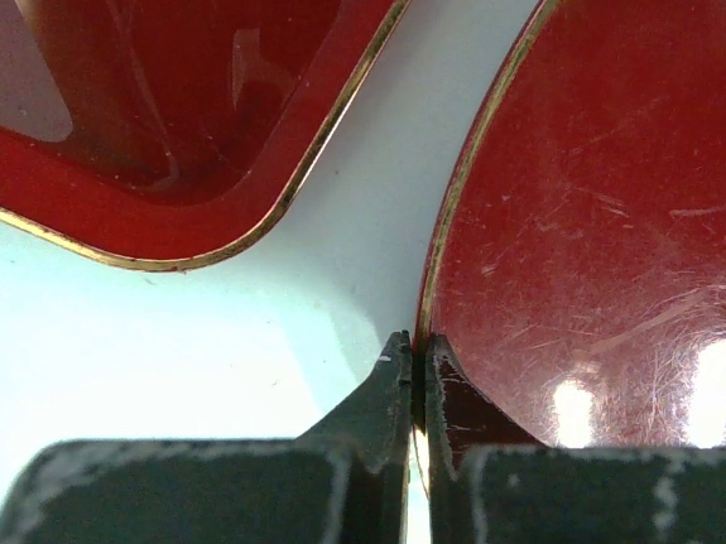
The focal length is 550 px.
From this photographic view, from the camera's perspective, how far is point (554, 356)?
0.149m

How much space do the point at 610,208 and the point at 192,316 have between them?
11.4 centimetres

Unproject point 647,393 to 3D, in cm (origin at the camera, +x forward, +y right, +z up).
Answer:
(16.3, 9.0, -3.9)

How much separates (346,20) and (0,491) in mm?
161

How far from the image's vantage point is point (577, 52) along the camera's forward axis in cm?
11.9

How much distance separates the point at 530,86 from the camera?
121 mm

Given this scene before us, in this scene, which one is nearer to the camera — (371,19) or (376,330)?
(371,19)

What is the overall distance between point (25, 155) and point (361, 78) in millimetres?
74

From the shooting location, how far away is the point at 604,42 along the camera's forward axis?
4.68 inches

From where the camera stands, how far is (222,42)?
0.124 m

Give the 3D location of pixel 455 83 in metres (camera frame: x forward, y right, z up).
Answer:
(0.132, 0.023, 0.046)

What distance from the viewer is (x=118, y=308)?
147 millimetres

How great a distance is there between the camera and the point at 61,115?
12.7cm

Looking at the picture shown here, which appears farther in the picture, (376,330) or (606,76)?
(376,330)

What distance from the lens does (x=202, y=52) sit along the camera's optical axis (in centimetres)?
12.4

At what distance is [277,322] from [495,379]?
0.205 feet

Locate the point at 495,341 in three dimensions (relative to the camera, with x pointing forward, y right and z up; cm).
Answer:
(14.4, 3.6, -1.9)

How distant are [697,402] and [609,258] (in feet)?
0.235

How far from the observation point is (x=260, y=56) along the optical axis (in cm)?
12.5

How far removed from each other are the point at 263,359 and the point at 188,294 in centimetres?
2.7

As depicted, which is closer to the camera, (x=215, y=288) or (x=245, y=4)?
(x=245, y=4)
